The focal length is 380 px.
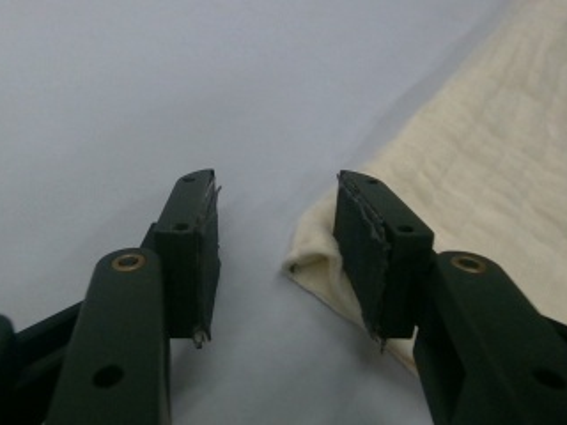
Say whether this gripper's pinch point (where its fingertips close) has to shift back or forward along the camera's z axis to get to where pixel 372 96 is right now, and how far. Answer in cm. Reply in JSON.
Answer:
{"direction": "forward", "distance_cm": 3.4}

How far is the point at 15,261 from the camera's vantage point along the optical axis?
0.096m

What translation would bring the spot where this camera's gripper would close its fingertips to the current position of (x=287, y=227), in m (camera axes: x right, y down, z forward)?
(0.000, -0.002, 0.002)

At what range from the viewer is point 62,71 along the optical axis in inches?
5.08

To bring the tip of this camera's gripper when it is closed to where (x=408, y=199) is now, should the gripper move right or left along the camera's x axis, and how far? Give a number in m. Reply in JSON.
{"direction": "right", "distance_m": 0.035}

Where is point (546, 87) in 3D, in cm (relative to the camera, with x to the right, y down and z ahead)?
(10.6, -5.1, 16.5)

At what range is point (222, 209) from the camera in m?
0.114

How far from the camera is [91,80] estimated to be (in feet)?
0.423

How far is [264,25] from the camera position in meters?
0.158

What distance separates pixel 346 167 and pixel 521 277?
60 mm

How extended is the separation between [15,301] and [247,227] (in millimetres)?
64

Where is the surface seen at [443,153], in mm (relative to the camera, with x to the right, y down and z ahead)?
(54, -20, 136)

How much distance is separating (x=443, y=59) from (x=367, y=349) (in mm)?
125

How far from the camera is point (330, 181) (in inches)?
4.92

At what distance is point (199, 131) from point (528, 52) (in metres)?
0.149

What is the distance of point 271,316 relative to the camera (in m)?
0.101

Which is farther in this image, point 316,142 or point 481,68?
point 481,68

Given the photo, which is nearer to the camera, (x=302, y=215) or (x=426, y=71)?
(x=302, y=215)

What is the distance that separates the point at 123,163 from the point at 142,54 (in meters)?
0.051

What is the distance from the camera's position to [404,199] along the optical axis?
114 mm

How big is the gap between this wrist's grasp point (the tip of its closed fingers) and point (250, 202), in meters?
0.015

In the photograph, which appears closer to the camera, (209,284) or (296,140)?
(209,284)

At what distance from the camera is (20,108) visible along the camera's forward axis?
0.118 meters

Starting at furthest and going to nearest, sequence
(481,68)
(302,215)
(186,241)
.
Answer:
1. (481,68)
2. (302,215)
3. (186,241)

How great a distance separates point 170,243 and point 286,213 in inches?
1.97

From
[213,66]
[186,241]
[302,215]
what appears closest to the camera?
[186,241]

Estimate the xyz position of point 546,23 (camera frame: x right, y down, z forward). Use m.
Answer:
(0.121, -0.087, 0.187)
